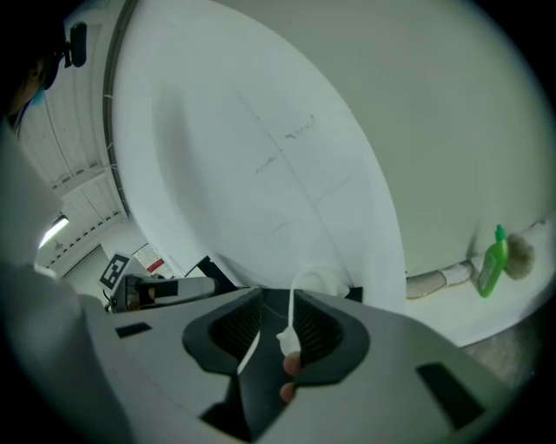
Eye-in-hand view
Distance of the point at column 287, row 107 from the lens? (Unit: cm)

About 12.5 centimetres.

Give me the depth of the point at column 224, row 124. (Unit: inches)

About 6.8 inches.

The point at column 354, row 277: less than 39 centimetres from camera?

Yes.

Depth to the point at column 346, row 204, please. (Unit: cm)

About 15.5 centimetres.

